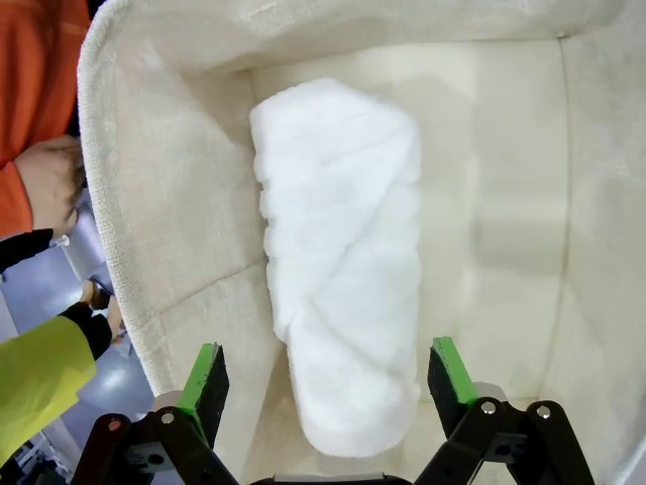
In terms of distance from the camera, by what margin does point (62, 369) exceed the white towel at pixel (343, 263), in centimeters?
=> I'd say 89.8 cm.
In three-dimensional space, how far apart are the white towel at pixel (343, 263) and point (342, 311), in centimeters?
=> Roughly 2.6 cm in a straight line.
Report the depth value at point (271, 101). In centimeters, please.
=> About 15.9 cm.
Estimate the distance between the camera and point (287, 220). In centimeters, please.
=> The camera is 17.3 cm from point (287, 220).
Tell me the distance from the viewpoint to point (296, 156). In centimeters, please.
=> The camera is 15.8 cm from point (296, 156).
